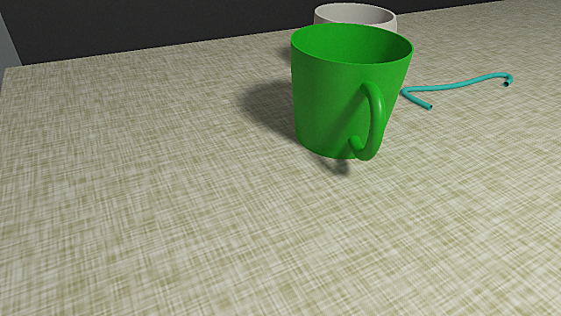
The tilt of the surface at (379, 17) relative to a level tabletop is 90°.
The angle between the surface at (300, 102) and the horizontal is 83°.
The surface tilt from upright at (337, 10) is 0°.
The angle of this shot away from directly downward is 53°.
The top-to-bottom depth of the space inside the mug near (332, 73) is 8.5 cm.
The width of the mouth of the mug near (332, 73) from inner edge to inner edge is 9.5 cm.
